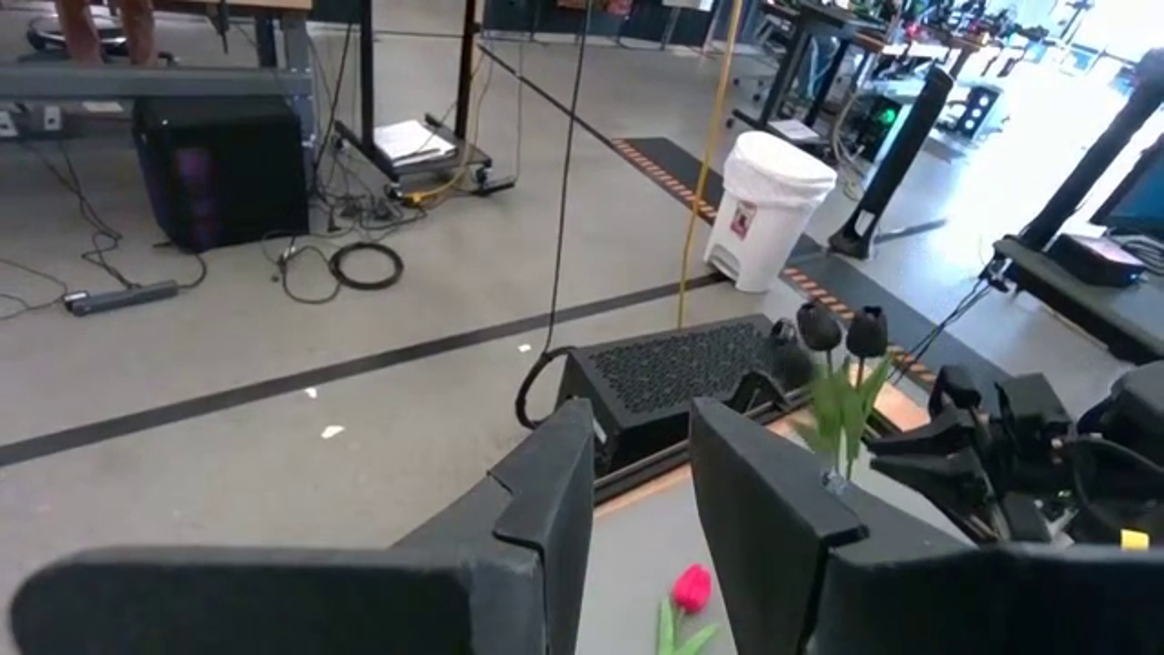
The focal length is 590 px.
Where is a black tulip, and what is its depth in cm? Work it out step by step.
Position in the image: (819, 326)
Edges: (798, 311), (833, 346)
Apparent size = sqrt((833 - 798)**2 + (346 - 311)**2) = 49 px
True size ~ 4.3 cm
Depth = focal length * true size / apparent size = 590 * 4.3 / 49 = 51.8 cm
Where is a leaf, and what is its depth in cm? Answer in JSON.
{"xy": [664, 606], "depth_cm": 58.9}
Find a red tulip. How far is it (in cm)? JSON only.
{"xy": [693, 584], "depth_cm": 59.2}
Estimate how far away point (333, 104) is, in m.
2.868
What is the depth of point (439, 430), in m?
1.739
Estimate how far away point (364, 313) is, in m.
2.061
